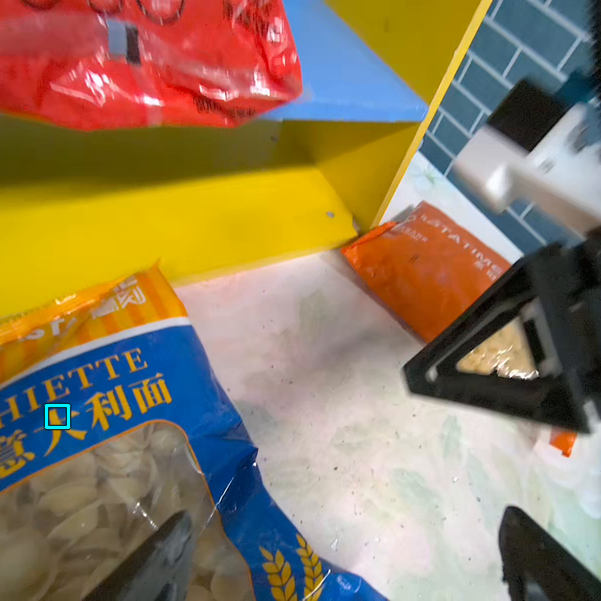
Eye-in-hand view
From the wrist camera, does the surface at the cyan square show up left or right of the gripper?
I'm going with left.
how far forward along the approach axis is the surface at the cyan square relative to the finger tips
Looks like 2.3 inches.
